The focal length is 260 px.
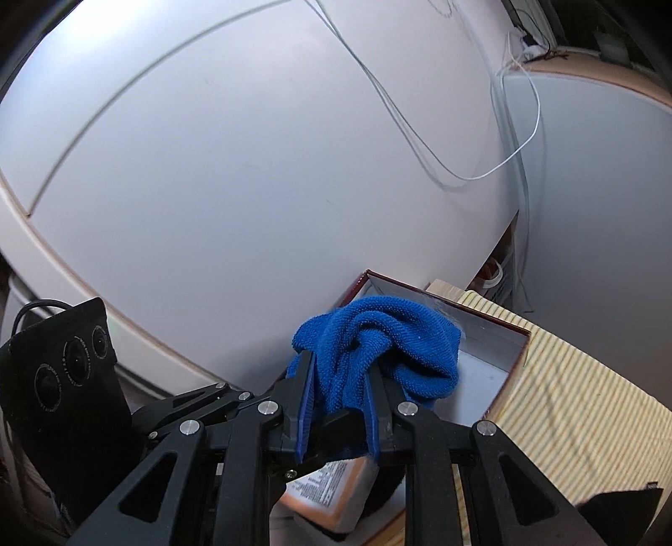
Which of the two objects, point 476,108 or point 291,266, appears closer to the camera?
point 291,266

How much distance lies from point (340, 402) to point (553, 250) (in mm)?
649

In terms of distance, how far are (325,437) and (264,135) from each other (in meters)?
0.212

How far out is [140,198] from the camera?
0.146 m

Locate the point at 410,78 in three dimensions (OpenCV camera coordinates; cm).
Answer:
(8.4, -24.6, 21.7)

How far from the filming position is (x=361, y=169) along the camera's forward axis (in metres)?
0.240

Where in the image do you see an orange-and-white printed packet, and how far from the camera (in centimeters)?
(336,496), 17.4 centimeters

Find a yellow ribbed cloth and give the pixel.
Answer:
[580,403]

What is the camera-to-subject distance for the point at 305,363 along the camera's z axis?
0.104 meters

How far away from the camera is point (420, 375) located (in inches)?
4.33

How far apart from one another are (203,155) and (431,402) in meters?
0.221

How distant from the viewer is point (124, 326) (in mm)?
167

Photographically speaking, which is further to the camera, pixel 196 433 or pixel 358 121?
pixel 358 121

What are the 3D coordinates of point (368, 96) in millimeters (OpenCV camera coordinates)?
(32, -195, 207)

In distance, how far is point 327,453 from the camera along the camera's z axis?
0.090 meters

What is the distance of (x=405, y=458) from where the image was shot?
0.209 feet

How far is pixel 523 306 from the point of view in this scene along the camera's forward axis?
69.2 centimetres

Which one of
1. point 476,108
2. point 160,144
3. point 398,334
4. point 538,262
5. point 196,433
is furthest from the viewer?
point 538,262

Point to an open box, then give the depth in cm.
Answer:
[500, 332], 17.5 cm

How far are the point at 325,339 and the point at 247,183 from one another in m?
0.150
